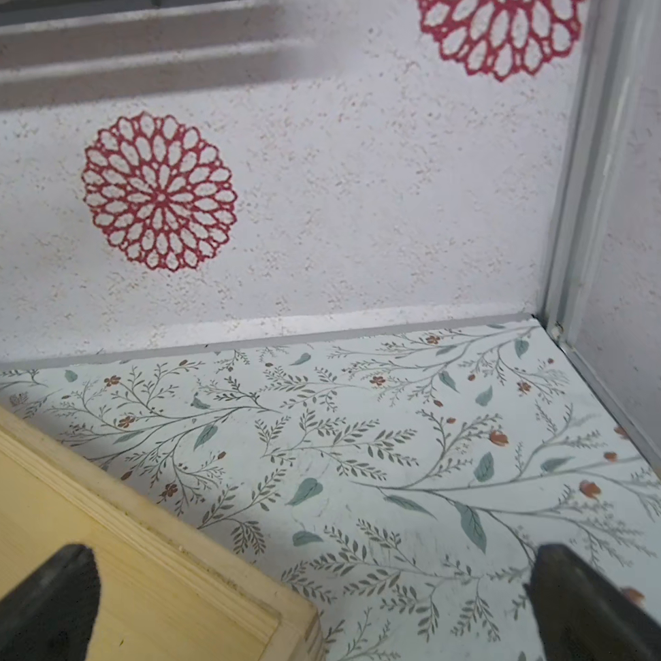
how far in front of the tool tip is the green leaf at pixel (312,486), along the approach
(in inches) -> 8.5 inches.
